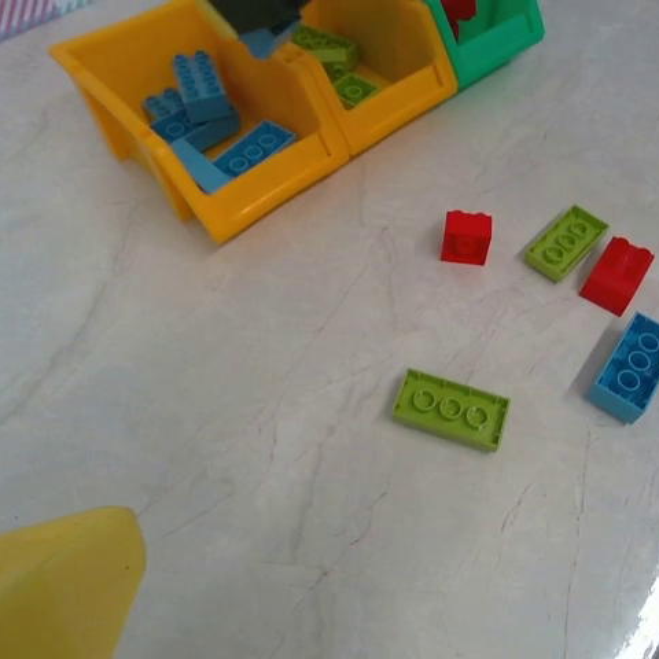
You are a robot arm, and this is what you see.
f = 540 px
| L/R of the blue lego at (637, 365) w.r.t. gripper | right |
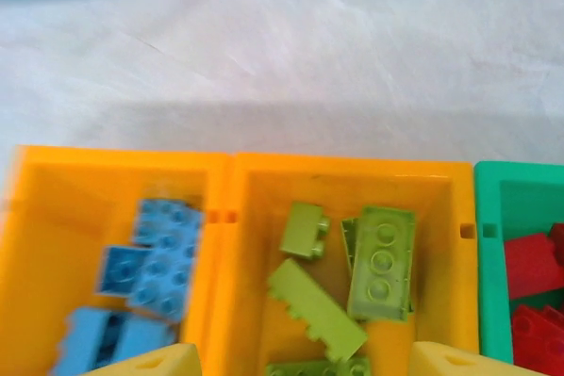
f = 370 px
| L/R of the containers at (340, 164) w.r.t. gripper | right |
